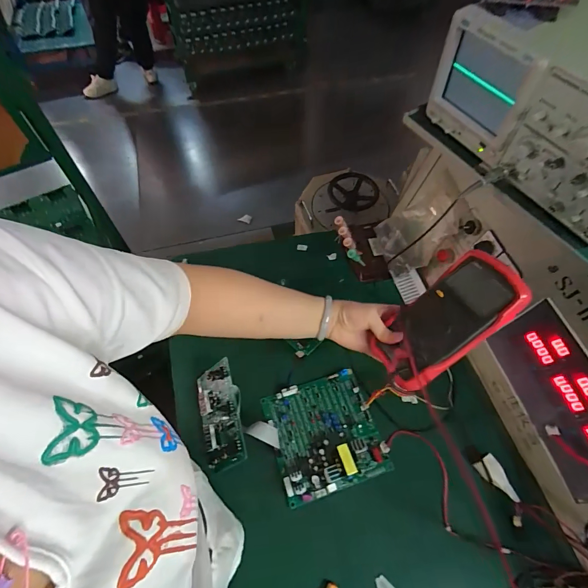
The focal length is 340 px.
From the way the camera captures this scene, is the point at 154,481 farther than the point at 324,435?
No

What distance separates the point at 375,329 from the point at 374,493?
0.276 m

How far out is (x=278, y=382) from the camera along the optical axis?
0.667 m

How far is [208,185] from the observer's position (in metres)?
2.199

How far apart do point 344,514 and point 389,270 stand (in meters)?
0.454

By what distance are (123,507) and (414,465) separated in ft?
1.541

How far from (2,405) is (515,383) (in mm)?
636

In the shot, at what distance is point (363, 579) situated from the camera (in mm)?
493

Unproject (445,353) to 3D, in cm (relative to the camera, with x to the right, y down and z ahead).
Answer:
(19.0, 7.4, 42.9)

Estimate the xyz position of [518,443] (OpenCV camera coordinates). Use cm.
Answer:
(36.3, 24.2, 55.5)

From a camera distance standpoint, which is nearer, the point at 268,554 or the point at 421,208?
the point at 268,554

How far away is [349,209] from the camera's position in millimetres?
1080

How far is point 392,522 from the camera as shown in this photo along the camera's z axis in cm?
52.3

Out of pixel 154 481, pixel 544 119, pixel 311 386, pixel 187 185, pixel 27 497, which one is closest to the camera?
pixel 27 497

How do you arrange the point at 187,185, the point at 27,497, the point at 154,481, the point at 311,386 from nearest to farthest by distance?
the point at 27,497 < the point at 154,481 < the point at 311,386 < the point at 187,185

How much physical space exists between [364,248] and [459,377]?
0.326 metres

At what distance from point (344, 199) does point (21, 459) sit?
1033 millimetres

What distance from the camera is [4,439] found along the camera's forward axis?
18.0 centimetres

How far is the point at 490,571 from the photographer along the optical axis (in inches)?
19.15

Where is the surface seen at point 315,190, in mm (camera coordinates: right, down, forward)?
(74, -358, 1183)

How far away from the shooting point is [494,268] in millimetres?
428

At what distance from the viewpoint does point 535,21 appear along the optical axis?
0.373 meters

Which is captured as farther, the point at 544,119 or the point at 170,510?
the point at 544,119
